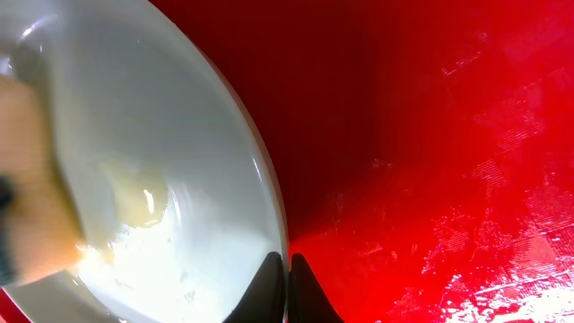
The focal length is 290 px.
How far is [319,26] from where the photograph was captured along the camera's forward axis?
0.281ft

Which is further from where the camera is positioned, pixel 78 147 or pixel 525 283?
pixel 78 147

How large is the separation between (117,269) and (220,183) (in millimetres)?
89

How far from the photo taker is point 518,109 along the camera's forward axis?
7.4 centimetres

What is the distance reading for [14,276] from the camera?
14.3 cm

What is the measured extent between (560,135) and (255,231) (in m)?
0.096

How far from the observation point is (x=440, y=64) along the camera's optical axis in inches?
3.05

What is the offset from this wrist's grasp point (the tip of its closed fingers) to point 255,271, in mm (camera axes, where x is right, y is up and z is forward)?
(-12, -11, 25)

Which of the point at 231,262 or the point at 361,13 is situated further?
the point at 231,262

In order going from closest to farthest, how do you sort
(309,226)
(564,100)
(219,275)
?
1. (564,100)
2. (309,226)
3. (219,275)

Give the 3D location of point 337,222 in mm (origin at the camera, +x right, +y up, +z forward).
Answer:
(19, -22, 102)

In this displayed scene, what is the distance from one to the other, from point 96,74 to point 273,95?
77 mm

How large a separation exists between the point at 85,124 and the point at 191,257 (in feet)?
0.247

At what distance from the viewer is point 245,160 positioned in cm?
10.5

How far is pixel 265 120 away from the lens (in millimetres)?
100

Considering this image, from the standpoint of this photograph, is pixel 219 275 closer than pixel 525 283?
No

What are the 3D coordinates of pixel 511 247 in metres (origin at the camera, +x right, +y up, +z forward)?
(0.066, -0.025, 0.084)

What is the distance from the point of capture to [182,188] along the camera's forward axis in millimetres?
119

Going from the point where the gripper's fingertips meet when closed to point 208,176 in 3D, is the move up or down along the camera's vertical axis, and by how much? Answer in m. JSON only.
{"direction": "up", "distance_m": 0.029}

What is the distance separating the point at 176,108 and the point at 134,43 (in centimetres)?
2.8

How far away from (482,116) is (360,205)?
4.3 centimetres

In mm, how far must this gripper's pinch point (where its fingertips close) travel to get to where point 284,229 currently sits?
15

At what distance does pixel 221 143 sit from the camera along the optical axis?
0.348 feet

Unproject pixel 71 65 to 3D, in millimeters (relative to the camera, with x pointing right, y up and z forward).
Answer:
(-90, 40, 122)

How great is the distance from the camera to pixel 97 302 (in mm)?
166

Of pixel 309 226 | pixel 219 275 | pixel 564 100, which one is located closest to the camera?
pixel 564 100

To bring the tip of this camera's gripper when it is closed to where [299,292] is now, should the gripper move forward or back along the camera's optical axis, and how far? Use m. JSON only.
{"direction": "back", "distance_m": 0.028}
